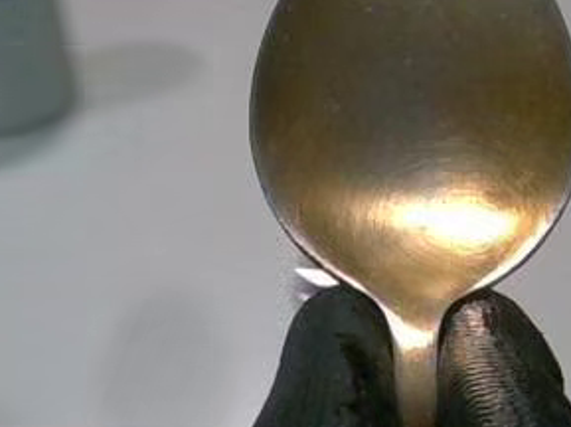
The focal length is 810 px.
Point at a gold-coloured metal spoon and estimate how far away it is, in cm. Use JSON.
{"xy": [415, 121], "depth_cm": 11.2}
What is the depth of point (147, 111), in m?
0.411
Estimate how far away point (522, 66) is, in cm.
11.4
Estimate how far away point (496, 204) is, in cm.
10.9
